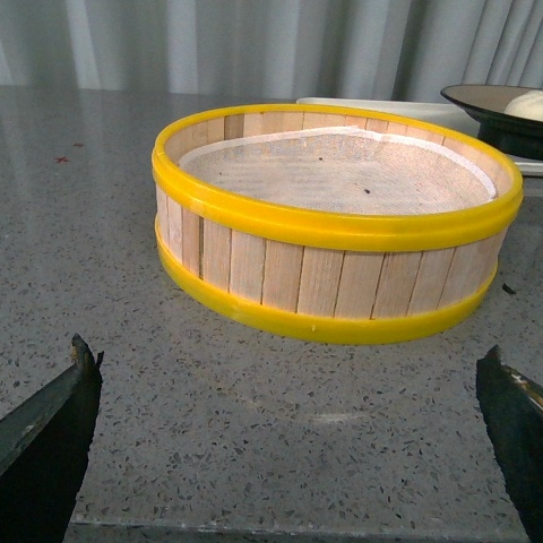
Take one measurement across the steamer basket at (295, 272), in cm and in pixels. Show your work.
Real size ≈ 17.9 cm
Edges: (158, 202), (499, 246)
Size in the image = sqrt((499 - 158)^2 + (246 - 202)^2) = 344 px
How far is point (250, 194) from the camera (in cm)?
30.9
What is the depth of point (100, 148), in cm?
46.4
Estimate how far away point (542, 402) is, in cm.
8.1
